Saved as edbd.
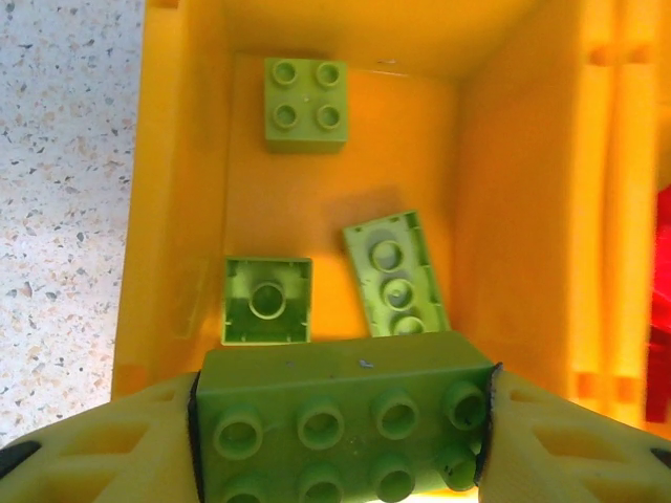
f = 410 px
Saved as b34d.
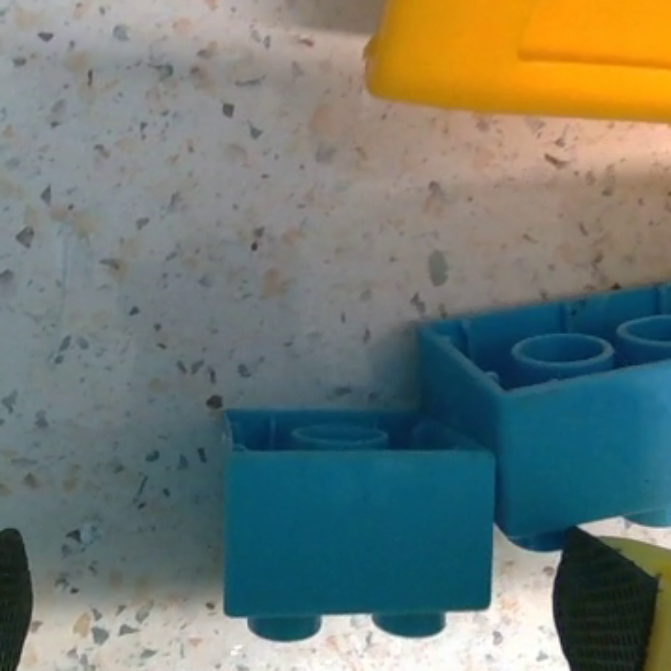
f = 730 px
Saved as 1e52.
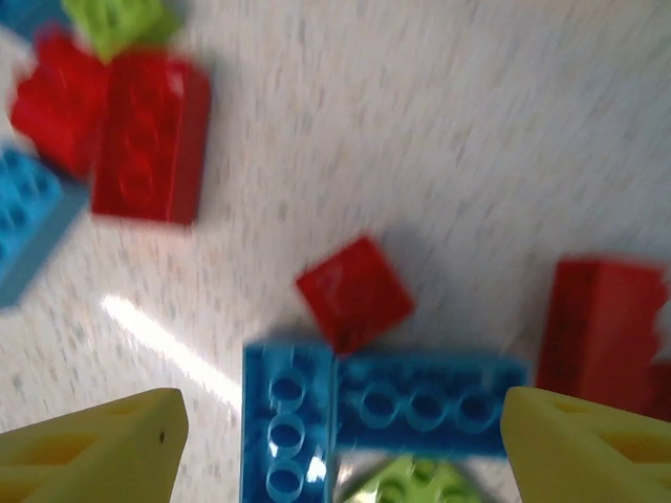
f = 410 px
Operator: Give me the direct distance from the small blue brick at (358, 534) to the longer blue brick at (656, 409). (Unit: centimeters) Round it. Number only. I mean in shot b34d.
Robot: 4
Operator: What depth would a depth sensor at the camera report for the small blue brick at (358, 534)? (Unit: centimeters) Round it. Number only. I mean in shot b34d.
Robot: 8
